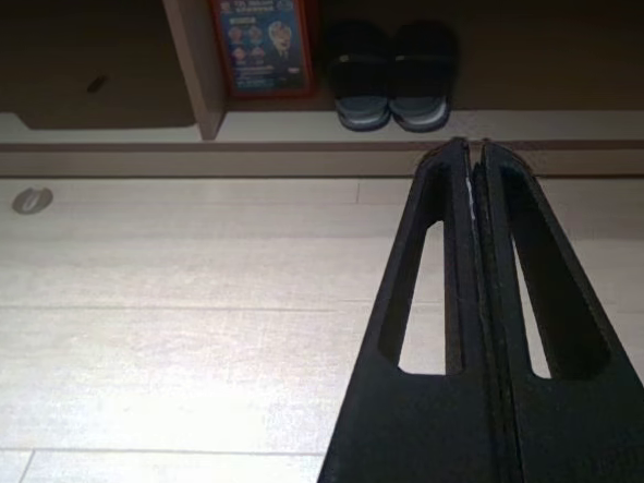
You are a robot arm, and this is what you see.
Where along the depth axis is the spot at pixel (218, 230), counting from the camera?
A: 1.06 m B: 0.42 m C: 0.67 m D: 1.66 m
A
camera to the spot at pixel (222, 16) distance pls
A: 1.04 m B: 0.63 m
A
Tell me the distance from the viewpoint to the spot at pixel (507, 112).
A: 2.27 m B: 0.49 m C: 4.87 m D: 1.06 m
D
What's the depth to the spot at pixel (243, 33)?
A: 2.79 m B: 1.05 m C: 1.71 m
B
